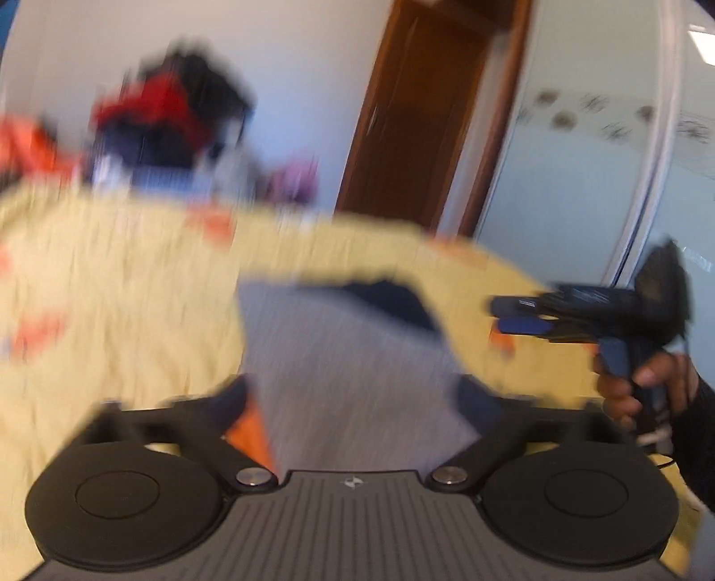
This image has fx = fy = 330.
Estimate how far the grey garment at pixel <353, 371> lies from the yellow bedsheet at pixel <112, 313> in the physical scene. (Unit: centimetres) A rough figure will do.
26 centimetres.
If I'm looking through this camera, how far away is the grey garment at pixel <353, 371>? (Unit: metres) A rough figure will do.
0.27 metres.
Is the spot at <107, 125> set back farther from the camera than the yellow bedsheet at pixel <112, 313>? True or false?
True.
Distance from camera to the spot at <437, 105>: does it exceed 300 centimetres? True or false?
False.
